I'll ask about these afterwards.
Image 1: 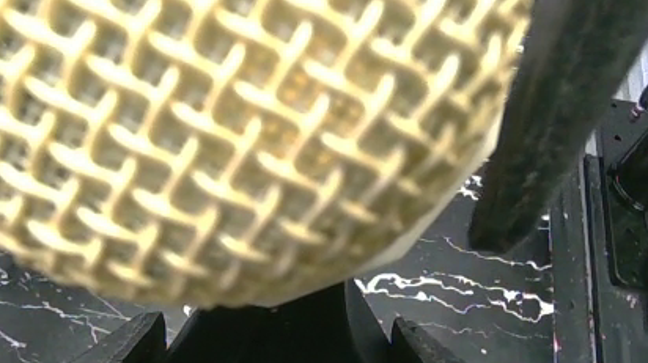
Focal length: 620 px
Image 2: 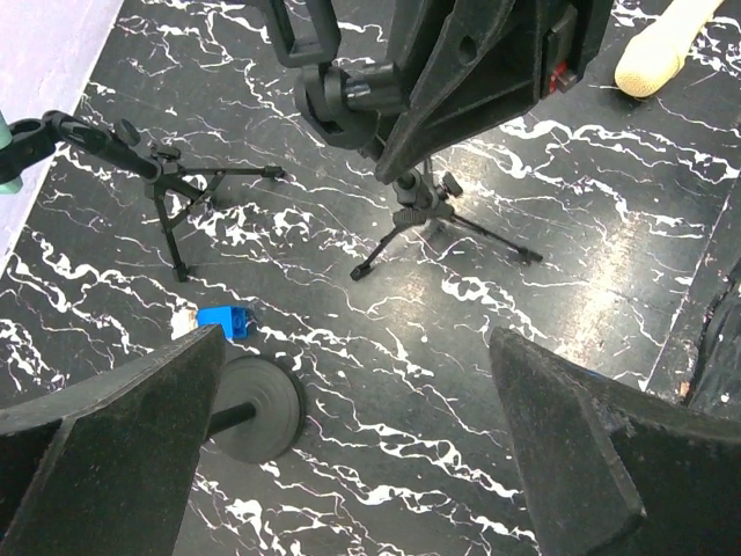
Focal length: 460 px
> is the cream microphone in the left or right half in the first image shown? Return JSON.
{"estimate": "left"}
